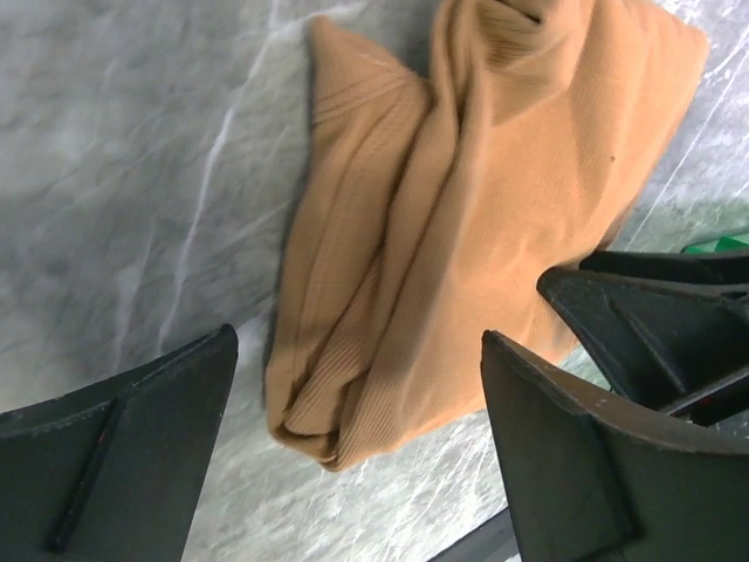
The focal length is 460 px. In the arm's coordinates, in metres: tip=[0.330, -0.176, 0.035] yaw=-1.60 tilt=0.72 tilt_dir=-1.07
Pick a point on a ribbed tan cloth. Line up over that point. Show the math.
Ribbed tan cloth: at (472, 178)
Where the gripper would land: (338, 324)
Gap right in the picture ≈ 0.040 m
Gap up in the picture ≈ 0.047 m
Picture right, in the arm's axes = (cos(yaw), sin(yaw)) = (cos(-1.60), sin(-1.60)) = (-0.029, -1.000)
Picture up, in the arm's axes = (-sin(yaw), cos(yaw)) = (1.000, -0.029)
Move = gap right × picture right + gap up × picture up = 0.040 × (-0.029, -1.000) + 0.047 × (1.000, -0.029) = (0.046, -0.041) m
New position = tip + move = (0.330, -0.176) + (0.046, -0.041) = (0.376, -0.217) m
Length of the move = √(0.046² + (-0.041)²) = 0.062 m
Lined up before moving (within 0.02 m)? 0.062 ≥ 0.02, so no
